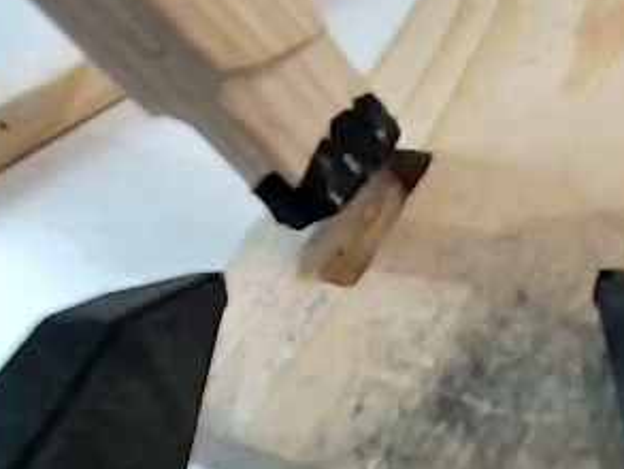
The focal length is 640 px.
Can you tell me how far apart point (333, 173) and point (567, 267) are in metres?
0.04

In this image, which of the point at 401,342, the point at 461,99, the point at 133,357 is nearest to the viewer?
the point at 133,357

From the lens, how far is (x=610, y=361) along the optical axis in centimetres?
8.6

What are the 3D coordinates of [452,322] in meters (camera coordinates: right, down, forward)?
(0.023, 0.015, 0.104)

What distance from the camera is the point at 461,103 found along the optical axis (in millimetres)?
141

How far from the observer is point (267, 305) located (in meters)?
0.12

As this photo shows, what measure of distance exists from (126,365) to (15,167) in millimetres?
183

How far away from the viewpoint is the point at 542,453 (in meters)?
0.09

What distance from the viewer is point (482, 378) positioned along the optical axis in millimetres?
96

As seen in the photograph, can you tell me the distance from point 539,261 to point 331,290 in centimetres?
3.8

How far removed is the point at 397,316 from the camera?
10.8cm

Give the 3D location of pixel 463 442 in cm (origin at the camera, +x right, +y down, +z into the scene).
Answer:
(2.2, 3.0, 9.1)

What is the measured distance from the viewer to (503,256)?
0.11 metres

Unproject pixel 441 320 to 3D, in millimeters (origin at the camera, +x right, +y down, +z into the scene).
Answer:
(22, 14, 105)

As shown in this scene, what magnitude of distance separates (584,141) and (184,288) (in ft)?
0.26

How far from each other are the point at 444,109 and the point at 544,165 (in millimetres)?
30

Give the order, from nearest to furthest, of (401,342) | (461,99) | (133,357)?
(133,357), (401,342), (461,99)

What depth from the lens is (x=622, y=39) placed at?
0.444 ft

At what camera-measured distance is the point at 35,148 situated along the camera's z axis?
239 millimetres

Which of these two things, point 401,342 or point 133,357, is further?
point 401,342

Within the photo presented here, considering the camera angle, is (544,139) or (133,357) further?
(544,139)

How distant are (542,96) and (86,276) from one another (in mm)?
123
